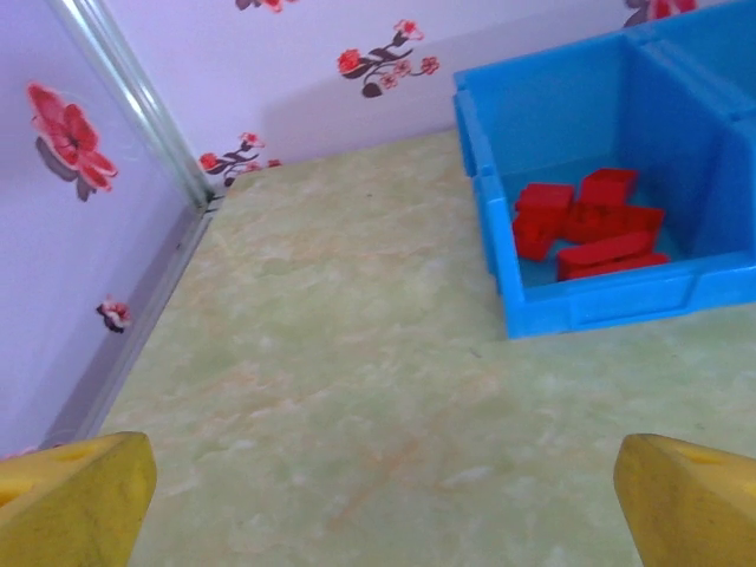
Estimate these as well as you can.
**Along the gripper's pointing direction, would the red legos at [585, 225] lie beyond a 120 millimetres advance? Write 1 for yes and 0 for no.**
1

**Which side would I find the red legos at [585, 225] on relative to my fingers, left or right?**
The answer is right.

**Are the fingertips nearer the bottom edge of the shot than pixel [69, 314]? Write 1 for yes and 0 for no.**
1.

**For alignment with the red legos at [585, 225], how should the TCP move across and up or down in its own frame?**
Move the gripper 155 millimetres to the right and 64 millimetres down.

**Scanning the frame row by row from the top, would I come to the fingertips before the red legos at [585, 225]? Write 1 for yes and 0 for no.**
0.

